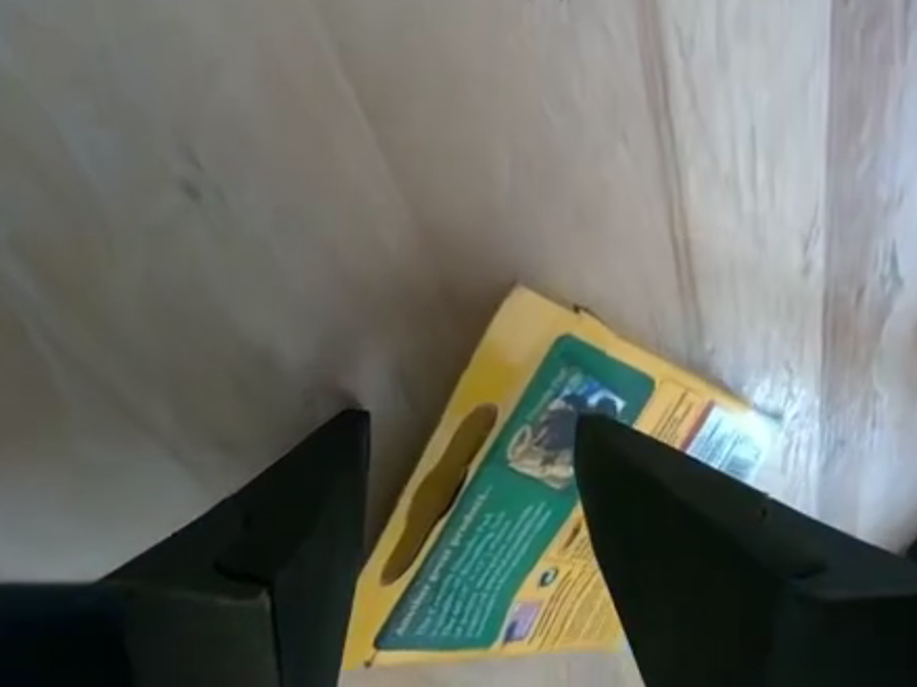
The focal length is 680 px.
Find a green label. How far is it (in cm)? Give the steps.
Location: (519, 498)
Edge pixels: (426, 650), (609, 358)
Apparent span = √((609 - 426)² + (650 - 358)²) = 345 px
Physical span ≈ 6.8 cm
Depth = focal length × physical span / apparent span = 680 × 6.8 / 345 = 13.4 cm
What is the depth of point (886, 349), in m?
0.210
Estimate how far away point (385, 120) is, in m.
0.089
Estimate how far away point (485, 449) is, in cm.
11.9
